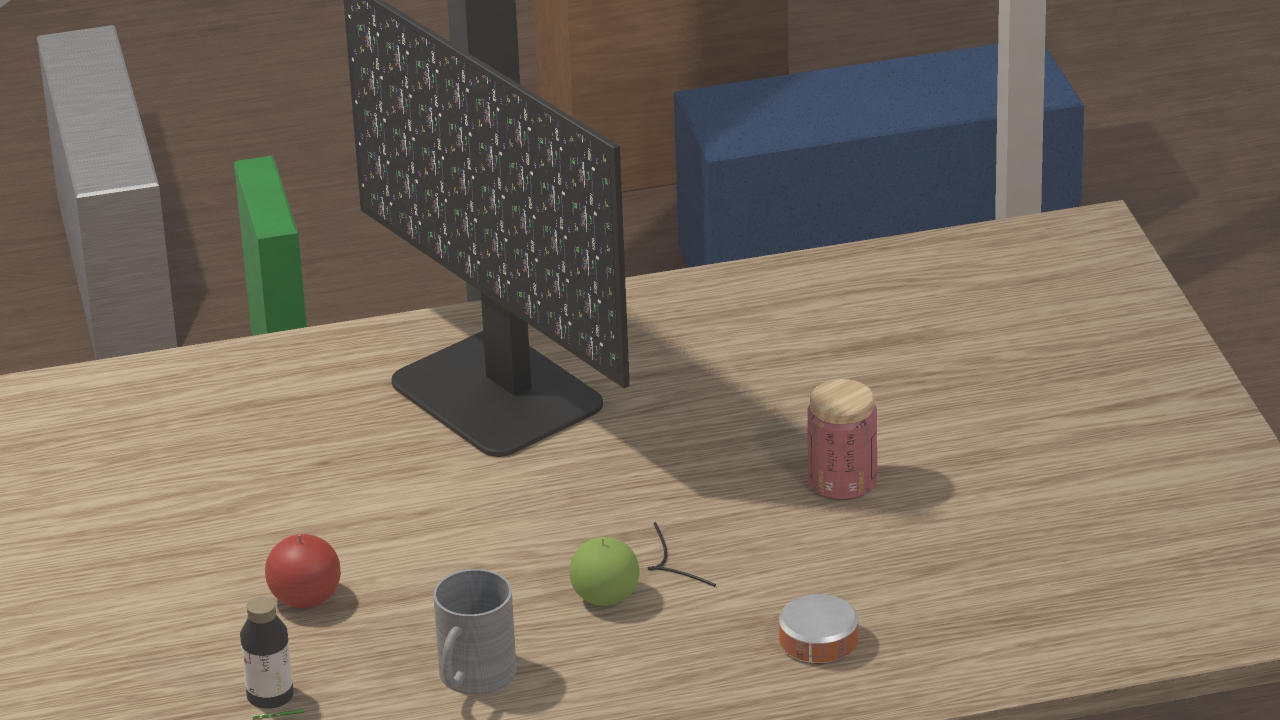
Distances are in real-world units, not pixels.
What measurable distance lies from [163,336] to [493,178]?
5.850 ft

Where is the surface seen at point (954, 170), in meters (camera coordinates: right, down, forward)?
(0.480, -0.289, 6.415)

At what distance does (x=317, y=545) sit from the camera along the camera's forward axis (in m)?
4.55

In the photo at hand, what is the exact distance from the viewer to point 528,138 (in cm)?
462.9

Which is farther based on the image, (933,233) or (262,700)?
(933,233)

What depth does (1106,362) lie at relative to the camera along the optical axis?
4.93 m

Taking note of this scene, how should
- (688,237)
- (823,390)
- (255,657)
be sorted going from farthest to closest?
(688,237) > (823,390) > (255,657)

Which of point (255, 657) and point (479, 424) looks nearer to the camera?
point (255, 657)

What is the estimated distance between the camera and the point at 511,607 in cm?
442.2

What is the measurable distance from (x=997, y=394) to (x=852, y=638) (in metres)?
0.52

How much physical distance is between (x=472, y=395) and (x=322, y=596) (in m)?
0.43

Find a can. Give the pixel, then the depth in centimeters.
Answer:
[818,628], 446.4 centimeters

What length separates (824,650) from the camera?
14.618 ft

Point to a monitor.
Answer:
(492,226)

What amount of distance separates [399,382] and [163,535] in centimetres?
37.6

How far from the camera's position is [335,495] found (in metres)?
4.76

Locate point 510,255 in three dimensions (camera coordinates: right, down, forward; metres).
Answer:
(-0.147, -0.118, 4.758)

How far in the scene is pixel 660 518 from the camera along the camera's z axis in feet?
15.42

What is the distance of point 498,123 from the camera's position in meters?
4.67
